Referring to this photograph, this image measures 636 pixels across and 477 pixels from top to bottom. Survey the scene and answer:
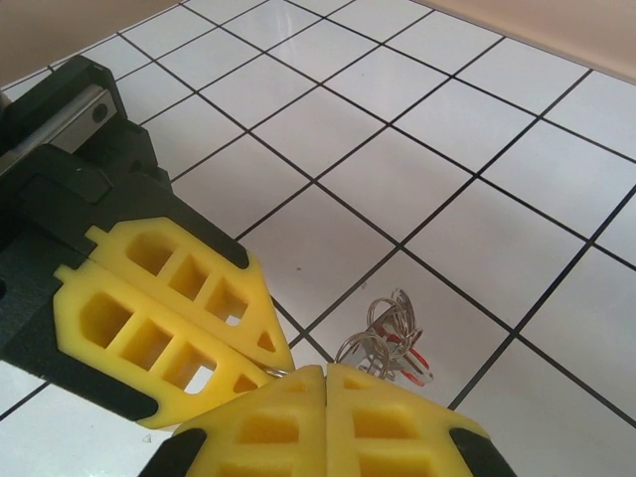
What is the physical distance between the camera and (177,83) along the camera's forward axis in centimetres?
45.5

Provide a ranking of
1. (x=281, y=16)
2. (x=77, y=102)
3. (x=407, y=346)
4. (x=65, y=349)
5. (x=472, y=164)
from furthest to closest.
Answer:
1. (x=281, y=16)
2. (x=472, y=164)
3. (x=407, y=346)
4. (x=77, y=102)
5. (x=65, y=349)

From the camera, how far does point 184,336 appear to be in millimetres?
99

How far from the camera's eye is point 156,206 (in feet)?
0.340

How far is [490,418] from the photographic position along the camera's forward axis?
0.233 metres

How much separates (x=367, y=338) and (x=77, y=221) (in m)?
0.201

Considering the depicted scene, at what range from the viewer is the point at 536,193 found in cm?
32.1

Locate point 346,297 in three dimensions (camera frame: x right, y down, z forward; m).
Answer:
(0.021, 0.040, 0.286)

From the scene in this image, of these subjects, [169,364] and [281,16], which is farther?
[281,16]

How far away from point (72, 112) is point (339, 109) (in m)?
0.319

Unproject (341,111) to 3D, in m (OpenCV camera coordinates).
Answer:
(0.024, -0.133, 0.400)

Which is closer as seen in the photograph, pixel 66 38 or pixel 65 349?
pixel 65 349

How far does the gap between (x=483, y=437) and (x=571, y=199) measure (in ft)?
1.043

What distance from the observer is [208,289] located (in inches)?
4.11

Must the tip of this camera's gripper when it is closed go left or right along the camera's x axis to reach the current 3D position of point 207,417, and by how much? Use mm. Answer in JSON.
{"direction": "left", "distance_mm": 21}

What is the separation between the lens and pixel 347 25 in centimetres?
48.9

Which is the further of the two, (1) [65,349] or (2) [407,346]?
(2) [407,346]

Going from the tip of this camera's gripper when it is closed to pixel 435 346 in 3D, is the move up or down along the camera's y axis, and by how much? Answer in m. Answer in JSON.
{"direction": "down", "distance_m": 0.034}

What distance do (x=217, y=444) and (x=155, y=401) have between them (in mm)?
41

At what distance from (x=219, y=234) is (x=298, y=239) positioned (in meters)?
0.207

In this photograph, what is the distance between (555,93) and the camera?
384mm

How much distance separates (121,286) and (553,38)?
0.515 meters

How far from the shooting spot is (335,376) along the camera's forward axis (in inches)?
3.24

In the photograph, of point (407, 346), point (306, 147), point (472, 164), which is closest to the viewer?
point (407, 346)

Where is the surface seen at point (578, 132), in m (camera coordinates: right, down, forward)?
(0.237, -0.100, 0.353)

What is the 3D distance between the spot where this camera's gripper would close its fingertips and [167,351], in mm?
41

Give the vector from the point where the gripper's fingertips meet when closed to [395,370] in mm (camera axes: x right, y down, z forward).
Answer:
(46, 45, 152)
